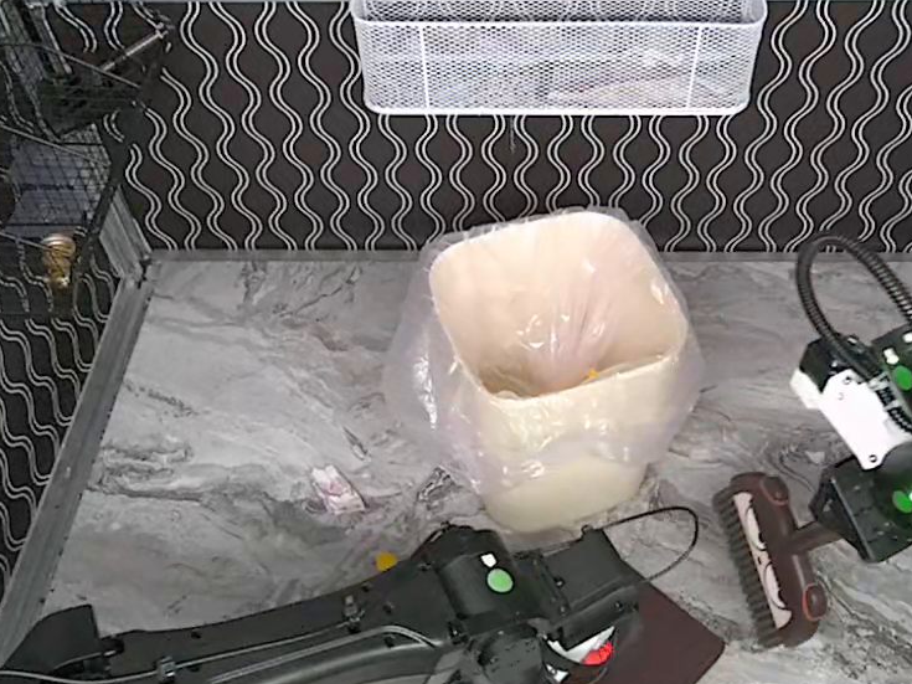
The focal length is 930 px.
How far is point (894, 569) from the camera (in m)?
0.95
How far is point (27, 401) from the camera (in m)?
1.02
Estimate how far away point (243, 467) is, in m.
1.03
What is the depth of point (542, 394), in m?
0.77
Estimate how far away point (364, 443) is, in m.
1.05
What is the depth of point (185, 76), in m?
1.07
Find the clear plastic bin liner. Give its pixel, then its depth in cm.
(551, 359), 96.1 cm
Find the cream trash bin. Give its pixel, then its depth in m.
(565, 333), 0.950 m
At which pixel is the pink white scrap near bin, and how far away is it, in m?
(338, 493), 0.997 m
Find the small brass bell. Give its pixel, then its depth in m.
(60, 250), 0.829 m
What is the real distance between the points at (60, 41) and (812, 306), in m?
0.86
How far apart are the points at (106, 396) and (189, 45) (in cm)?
42.2
